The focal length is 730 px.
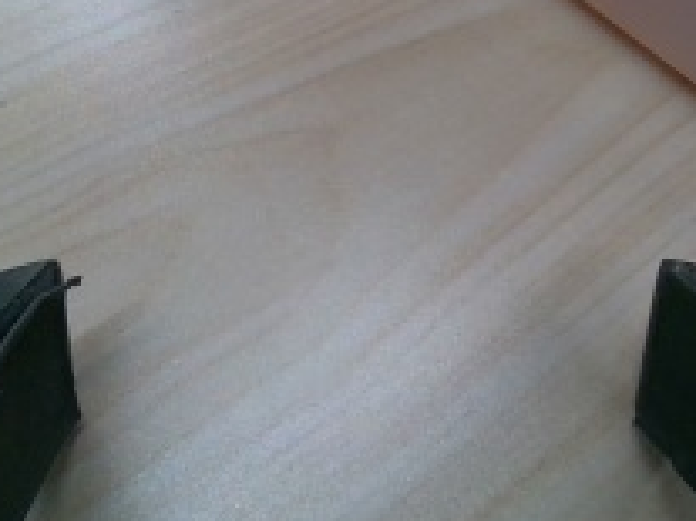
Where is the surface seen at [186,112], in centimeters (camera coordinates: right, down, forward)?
(-2.8, -2.6, 12.6)

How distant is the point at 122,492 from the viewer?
0.10 meters

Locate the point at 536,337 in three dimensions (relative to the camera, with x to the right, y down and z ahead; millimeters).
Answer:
(28, 11, 111)

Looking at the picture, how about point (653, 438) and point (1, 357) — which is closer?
point (1, 357)

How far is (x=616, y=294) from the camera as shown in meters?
0.12

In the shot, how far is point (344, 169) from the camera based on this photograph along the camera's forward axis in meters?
0.12

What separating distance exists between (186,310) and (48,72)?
55mm

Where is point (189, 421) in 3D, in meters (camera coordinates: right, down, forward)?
(-0.022, 0.022, 0.100)

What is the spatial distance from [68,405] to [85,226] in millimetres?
33

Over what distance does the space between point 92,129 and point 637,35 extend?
0.10 m

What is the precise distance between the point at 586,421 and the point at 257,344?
0.157 feet

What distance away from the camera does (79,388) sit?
0.10 meters

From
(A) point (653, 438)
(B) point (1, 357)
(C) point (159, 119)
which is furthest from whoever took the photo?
(C) point (159, 119)

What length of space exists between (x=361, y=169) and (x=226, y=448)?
51 millimetres

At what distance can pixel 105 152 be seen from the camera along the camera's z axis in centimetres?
12.0

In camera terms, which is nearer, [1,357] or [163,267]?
[1,357]

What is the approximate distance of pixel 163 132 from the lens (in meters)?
0.12

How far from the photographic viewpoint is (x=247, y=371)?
0.343ft

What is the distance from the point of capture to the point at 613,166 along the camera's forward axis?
0.13m

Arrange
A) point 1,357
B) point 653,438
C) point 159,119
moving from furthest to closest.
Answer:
point 159,119, point 653,438, point 1,357

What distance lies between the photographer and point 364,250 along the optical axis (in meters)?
0.12

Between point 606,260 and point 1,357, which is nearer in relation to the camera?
point 1,357

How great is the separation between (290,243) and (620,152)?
2.33 inches
